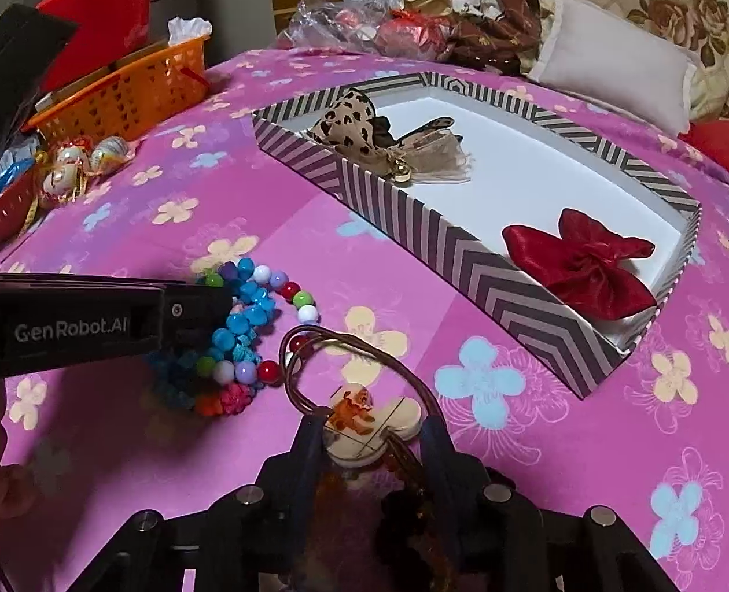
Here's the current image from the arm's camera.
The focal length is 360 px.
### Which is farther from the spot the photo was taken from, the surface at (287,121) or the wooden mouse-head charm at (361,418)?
surface at (287,121)

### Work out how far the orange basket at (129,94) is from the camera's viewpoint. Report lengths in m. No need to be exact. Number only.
0.38

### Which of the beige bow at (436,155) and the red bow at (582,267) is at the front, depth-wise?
red bow

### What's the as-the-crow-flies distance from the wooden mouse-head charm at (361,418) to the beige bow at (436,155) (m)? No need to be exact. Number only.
0.19

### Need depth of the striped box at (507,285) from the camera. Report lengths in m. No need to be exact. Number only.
0.14

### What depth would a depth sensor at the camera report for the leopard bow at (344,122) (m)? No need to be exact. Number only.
0.22

